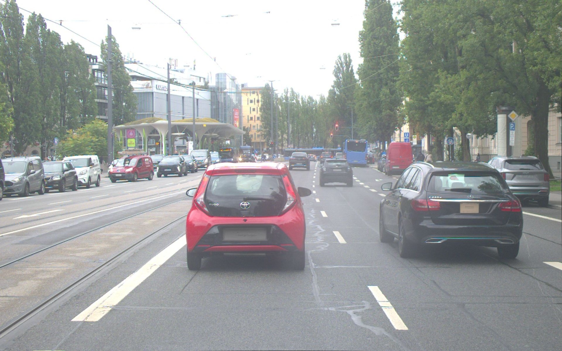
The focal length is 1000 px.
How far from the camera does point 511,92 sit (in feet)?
172

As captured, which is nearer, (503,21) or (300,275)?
(300,275)

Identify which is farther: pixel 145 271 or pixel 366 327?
pixel 145 271

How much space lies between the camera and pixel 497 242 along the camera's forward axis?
13.8m

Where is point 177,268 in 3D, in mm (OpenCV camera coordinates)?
(-1397, 1321, 13819)

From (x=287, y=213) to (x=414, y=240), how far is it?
242 cm

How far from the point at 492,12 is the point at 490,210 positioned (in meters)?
41.3

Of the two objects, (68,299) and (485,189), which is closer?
(68,299)

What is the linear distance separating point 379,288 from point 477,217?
261cm

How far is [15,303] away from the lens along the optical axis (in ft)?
34.5

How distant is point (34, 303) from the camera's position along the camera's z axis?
1049 centimetres

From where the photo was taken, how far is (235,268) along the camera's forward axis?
45.4 ft

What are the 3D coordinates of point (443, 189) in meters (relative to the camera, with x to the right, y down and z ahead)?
(2.28, 0.24, 13.90)

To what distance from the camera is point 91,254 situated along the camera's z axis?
15.7 m

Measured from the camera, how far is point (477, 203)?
1395 cm

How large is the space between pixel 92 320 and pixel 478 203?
636cm

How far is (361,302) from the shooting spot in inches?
428

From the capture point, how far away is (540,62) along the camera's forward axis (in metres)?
45.8

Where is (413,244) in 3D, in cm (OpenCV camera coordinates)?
(201, 108, 1497)

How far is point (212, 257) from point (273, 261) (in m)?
0.81

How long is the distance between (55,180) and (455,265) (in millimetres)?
38013

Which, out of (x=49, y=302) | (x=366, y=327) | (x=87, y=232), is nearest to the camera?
(x=366, y=327)

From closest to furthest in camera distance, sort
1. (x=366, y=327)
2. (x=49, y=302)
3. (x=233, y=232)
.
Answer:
(x=366, y=327)
(x=49, y=302)
(x=233, y=232)
